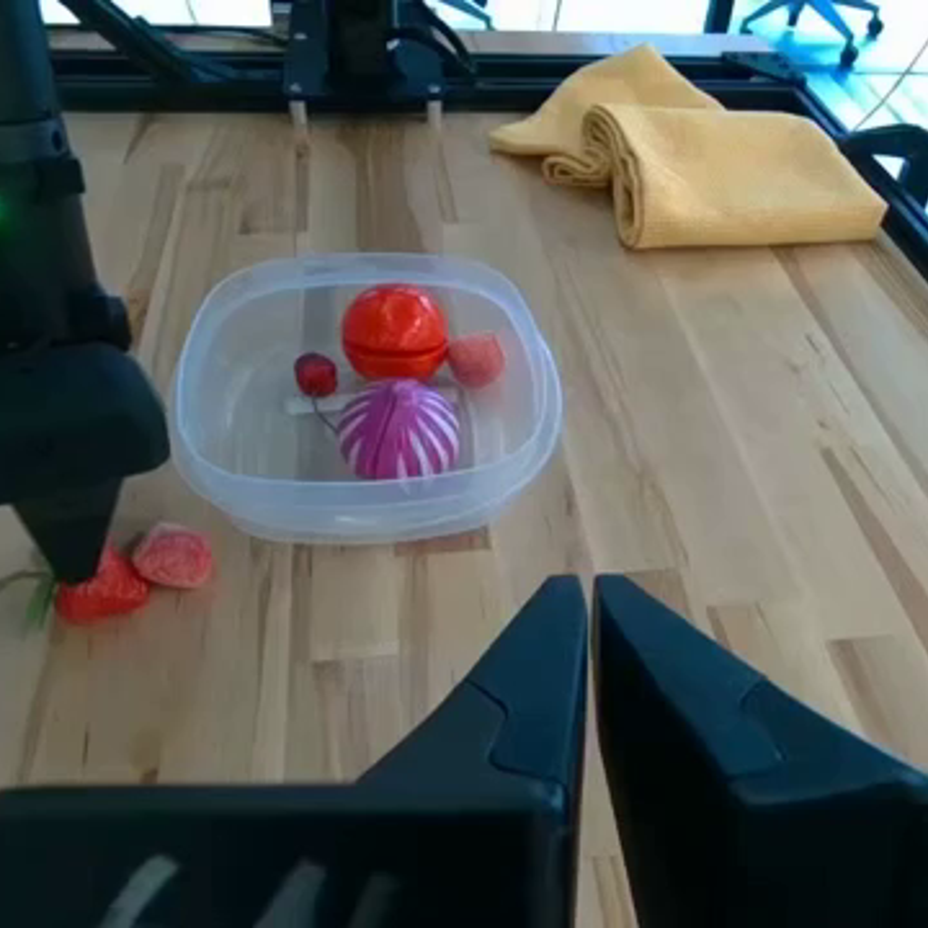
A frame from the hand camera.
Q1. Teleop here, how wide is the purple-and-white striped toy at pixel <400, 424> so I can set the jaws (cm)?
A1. About 5.6 centimeters

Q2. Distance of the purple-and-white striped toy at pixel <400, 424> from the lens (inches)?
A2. About 15.2 inches

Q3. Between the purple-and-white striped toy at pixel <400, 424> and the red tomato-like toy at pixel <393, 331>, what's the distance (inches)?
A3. About 2.4 inches

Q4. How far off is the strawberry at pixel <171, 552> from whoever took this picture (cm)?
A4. About 34.9 centimeters

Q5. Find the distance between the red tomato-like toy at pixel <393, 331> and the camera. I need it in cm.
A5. About 42.1 centimeters

